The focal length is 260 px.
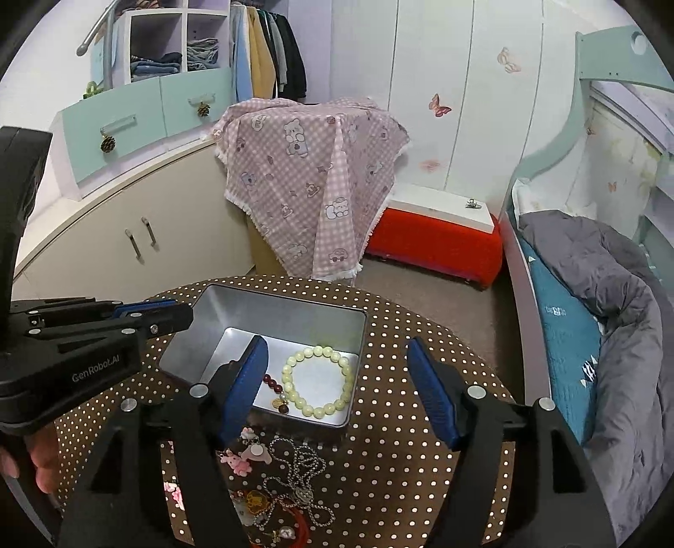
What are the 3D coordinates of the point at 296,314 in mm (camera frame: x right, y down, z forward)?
(-32, 33, 214)

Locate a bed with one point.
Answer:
[589, 316]

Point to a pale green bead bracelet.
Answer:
(318, 381)

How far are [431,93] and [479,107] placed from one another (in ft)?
0.856

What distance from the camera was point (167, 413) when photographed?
0.061m

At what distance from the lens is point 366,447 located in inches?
6.79

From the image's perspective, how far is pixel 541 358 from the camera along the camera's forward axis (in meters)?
0.565

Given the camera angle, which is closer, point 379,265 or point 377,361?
point 377,361

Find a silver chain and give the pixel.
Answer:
[303, 476]

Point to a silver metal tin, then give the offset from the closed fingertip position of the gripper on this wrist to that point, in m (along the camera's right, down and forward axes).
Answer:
(235,308), offset (-0.094, -0.005, 0.099)

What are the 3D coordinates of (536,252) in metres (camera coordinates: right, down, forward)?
(0.852, -0.094, 0.862)

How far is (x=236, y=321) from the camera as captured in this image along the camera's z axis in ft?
0.799

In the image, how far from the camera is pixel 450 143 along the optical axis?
3.884 feet

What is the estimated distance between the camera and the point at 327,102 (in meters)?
1.194

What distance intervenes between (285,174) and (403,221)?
627 millimetres

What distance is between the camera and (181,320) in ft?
0.502

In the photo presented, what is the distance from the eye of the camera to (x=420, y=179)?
4.540ft

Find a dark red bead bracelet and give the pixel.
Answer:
(274, 385)

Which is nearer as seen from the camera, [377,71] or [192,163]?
[192,163]

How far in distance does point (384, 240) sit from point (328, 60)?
1.047 meters

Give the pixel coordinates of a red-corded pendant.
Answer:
(256, 505)

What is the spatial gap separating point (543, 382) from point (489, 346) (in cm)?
51.5
